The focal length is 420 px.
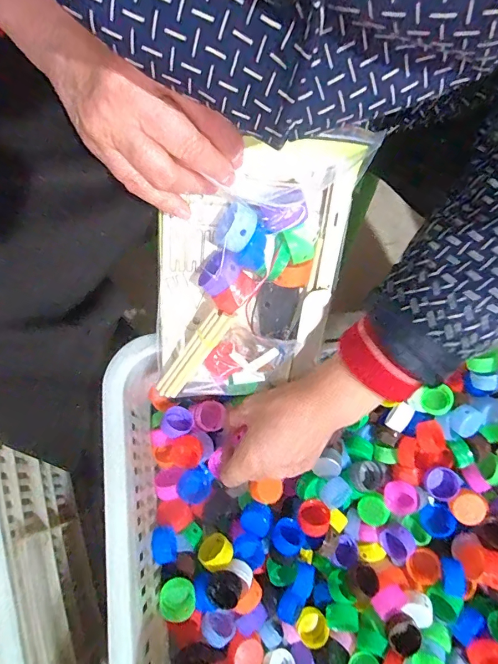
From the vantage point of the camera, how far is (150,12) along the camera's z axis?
167mm

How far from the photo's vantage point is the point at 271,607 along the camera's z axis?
0.427 metres

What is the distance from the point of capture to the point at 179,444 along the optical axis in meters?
0.436

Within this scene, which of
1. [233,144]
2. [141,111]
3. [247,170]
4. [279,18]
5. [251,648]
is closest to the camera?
[279,18]

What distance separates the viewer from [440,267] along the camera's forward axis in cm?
27.7

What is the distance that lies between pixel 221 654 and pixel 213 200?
0.415 meters

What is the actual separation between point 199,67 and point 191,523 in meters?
0.402

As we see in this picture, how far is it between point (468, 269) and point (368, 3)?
0.170m

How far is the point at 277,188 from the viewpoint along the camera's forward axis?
301 mm

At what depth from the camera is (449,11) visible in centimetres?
14.5

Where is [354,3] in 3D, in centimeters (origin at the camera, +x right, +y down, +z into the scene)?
(3.9, -12.1, 15.3)

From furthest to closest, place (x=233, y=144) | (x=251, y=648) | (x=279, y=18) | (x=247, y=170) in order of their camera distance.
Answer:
(x=251, y=648), (x=247, y=170), (x=233, y=144), (x=279, y=18)

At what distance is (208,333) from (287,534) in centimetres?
24.2

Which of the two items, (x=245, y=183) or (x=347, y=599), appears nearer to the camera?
(x=245, y=183)

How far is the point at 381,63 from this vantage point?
7.63 inches

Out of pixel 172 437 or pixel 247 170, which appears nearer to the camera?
pixel 247 170

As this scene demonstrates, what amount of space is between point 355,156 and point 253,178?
0.234 feet

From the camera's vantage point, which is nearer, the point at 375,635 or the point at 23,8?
the point at 23,8

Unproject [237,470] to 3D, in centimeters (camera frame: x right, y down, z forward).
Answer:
(-1.0, 12.3, 36.8)

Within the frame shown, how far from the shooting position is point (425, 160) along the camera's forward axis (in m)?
0.501

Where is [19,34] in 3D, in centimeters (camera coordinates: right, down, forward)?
(-13.0, -16.8, 23.5)

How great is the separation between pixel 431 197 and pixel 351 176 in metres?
0.257

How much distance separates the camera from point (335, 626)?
0.423 m
